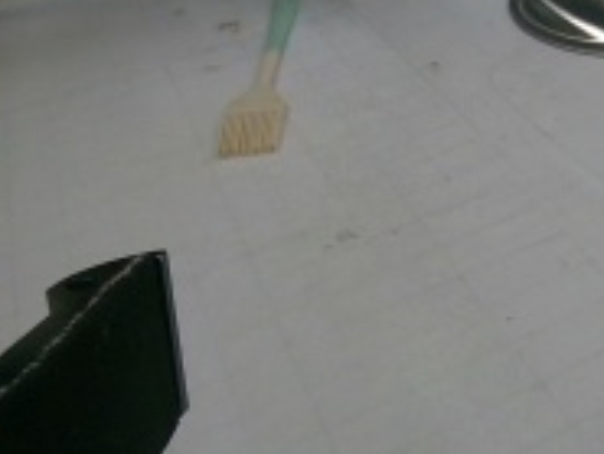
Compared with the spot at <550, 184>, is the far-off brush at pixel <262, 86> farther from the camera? Yes
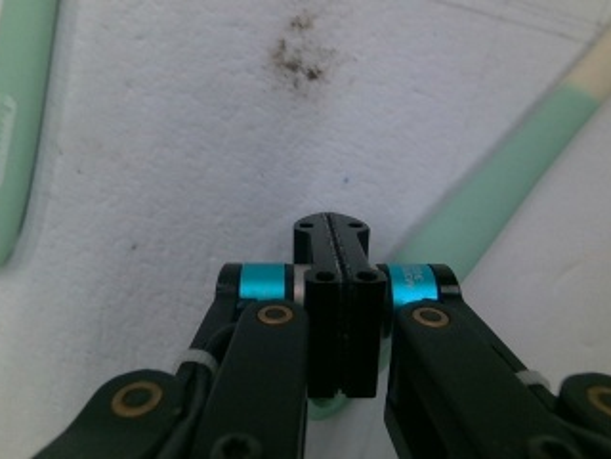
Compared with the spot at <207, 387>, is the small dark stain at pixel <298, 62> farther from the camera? Yes
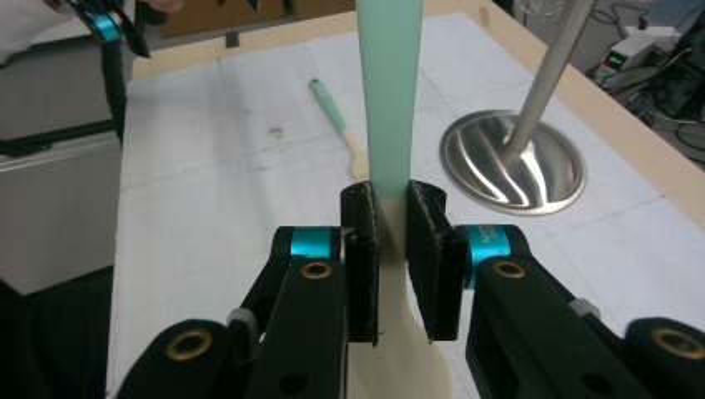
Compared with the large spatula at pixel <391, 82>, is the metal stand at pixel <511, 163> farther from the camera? Yes
